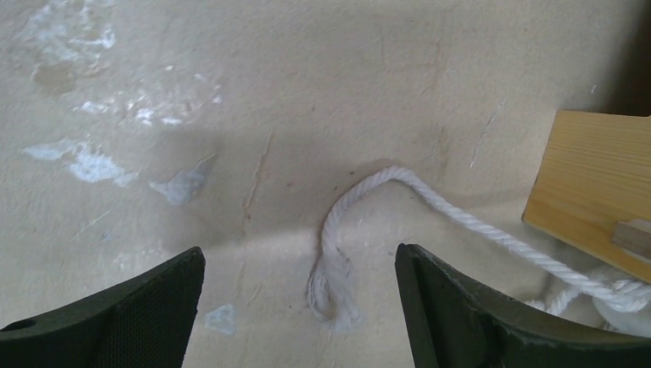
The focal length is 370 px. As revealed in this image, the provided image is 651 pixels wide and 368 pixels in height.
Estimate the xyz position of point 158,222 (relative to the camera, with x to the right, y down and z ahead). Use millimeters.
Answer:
(-74, 17, 164)

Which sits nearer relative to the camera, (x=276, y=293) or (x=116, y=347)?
(x=116, y=347)

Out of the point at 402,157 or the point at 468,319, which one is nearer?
the point at 468,319

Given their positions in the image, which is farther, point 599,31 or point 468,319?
point 599,31

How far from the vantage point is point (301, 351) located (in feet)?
0.64

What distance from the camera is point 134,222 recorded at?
0.16m

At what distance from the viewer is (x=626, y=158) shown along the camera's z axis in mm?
155

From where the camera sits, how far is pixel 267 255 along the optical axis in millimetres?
179

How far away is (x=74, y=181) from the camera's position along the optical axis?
15.3 centimetres

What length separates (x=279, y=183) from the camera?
171 millimetres

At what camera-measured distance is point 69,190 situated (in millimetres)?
154

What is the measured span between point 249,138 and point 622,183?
0.16 metres

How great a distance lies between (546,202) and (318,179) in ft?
0.39

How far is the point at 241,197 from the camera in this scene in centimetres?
16.9

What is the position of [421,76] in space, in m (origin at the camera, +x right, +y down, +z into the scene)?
(0.044, -0.050, 0.172)
